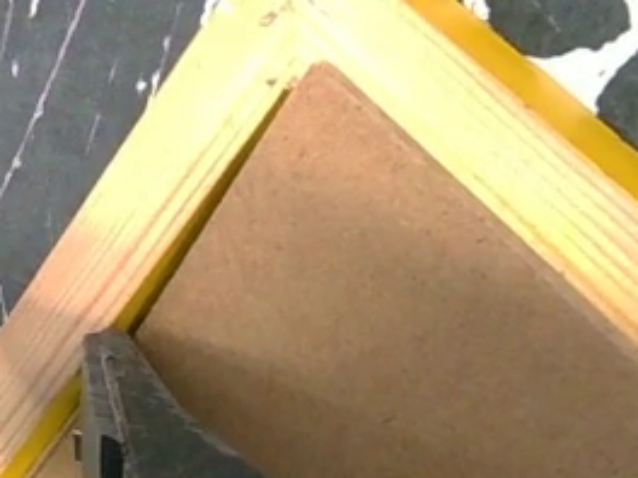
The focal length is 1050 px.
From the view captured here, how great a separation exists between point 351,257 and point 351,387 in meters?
0.017

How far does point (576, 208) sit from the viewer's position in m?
0.116

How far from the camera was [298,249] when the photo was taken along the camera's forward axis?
0.135m

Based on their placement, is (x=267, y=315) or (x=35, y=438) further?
(x=35, y=438)

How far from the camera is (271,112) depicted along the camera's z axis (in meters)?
0.132

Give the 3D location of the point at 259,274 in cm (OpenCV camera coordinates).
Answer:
(-0.8, 0.5, 13.9)

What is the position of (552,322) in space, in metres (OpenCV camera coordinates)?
(0.024, 0.009, 0.122)

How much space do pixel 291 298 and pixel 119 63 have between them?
0.053m

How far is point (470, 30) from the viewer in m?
0.128

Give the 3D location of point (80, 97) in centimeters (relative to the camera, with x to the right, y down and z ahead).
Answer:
(-3.9, -2.3, 16.9)

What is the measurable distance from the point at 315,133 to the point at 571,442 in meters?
0.045

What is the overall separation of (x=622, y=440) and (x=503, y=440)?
0.013m

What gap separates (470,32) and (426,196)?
0.020 m

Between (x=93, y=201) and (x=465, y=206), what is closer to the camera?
(x=465, y=206)

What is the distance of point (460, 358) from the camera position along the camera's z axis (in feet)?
0.420

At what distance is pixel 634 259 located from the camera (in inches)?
4.51

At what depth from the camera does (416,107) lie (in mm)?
123

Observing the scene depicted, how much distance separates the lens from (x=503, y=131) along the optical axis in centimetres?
11.8

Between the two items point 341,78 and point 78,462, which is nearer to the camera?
point 341,78

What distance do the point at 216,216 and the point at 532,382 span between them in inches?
1.73

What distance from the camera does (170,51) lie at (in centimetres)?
16.0
